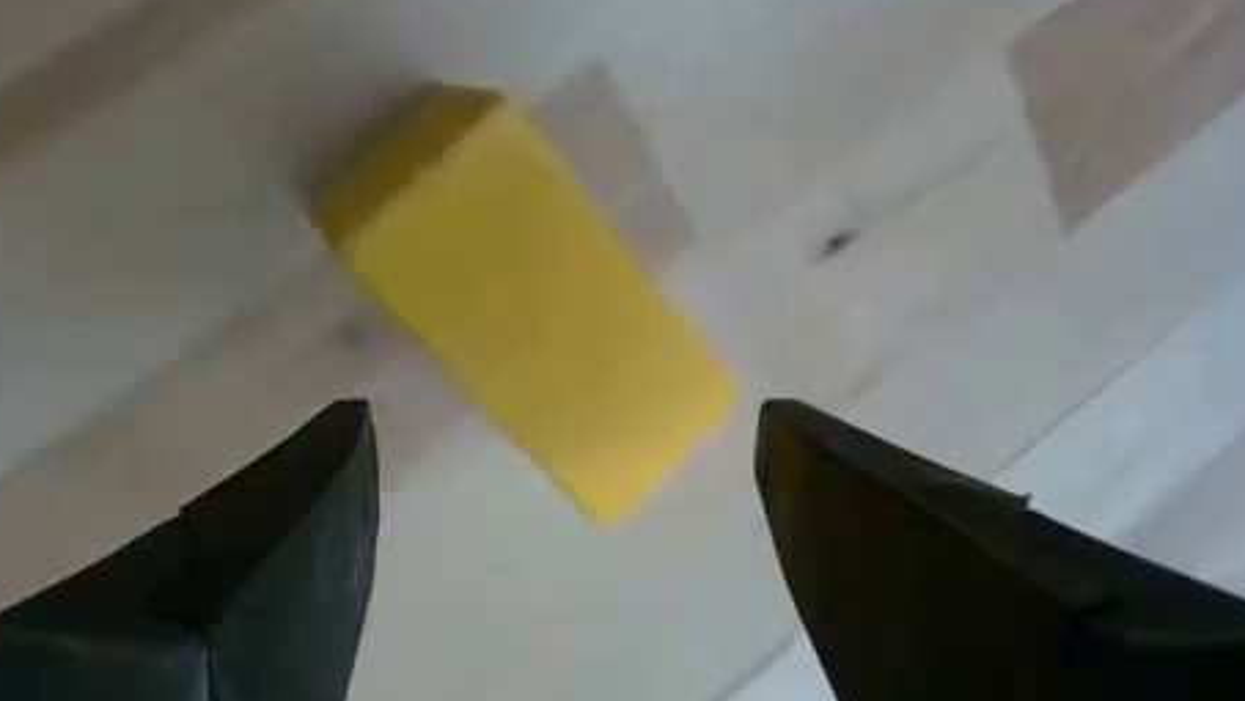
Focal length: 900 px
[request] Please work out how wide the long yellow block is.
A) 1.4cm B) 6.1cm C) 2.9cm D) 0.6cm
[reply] C
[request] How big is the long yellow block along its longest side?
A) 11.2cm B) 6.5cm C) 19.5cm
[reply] B
